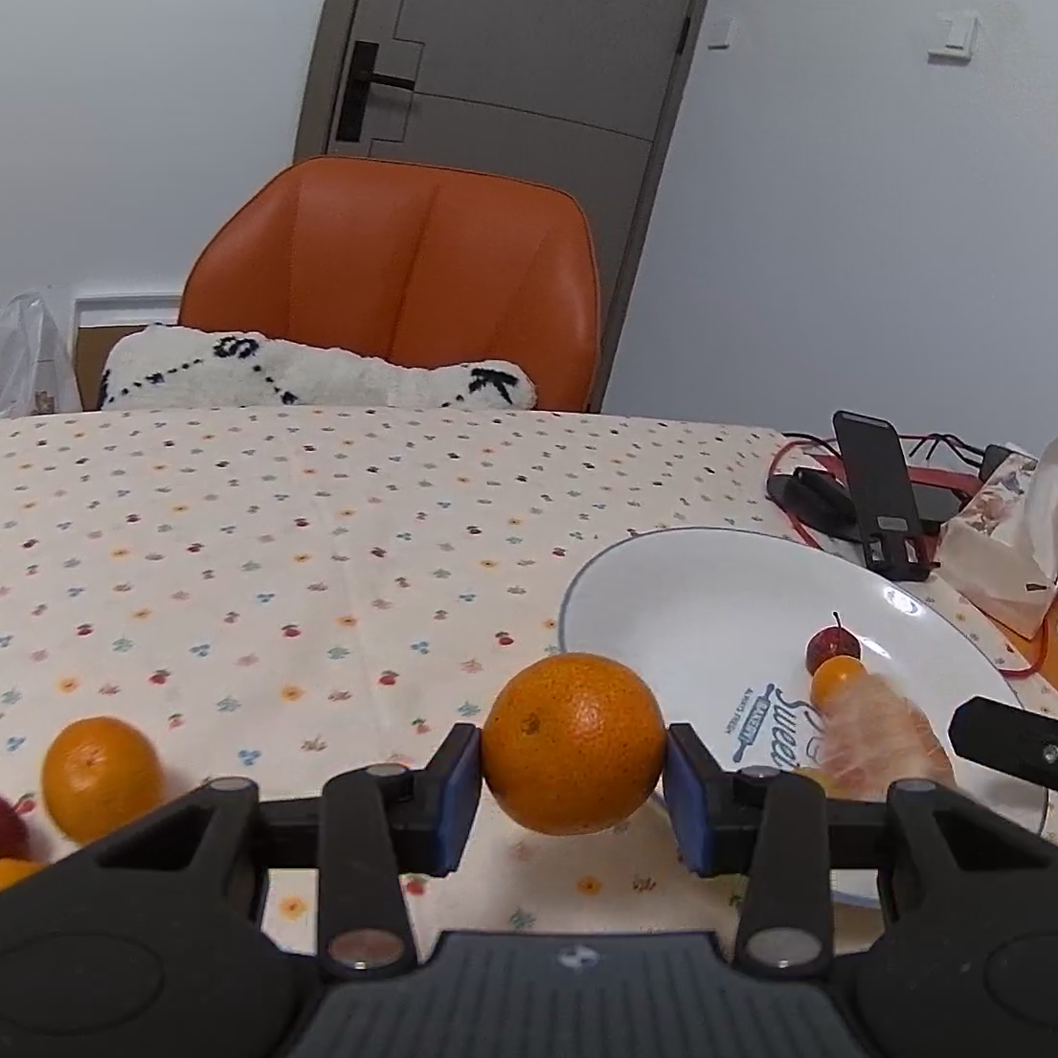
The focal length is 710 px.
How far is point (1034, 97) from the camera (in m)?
0.70
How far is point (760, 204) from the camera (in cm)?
128.8
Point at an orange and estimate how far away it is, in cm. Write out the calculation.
Pixel: (574, 743)
Endpoints: (574, 653), (574, 835)
Span in pixels = 835 - 653 = 182 px
Actual span ≈ 3.8 cm
Distance from the camera = focal length * actual span / span in pixels = 710 * 3.8 / 182 = 14.8 cm
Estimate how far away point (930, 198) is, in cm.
92.0
